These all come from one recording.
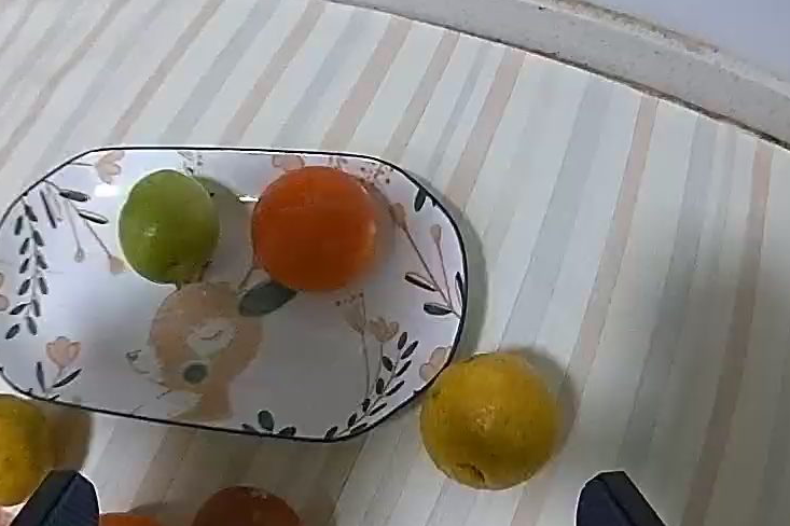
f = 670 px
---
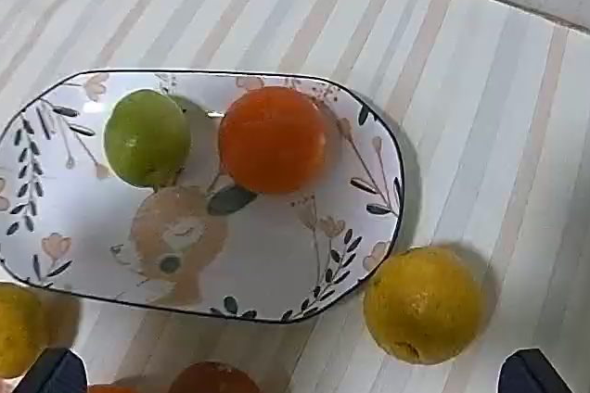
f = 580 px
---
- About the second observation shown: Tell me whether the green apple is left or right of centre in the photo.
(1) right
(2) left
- (2) left
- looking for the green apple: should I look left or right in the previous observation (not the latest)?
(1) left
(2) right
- (1) left
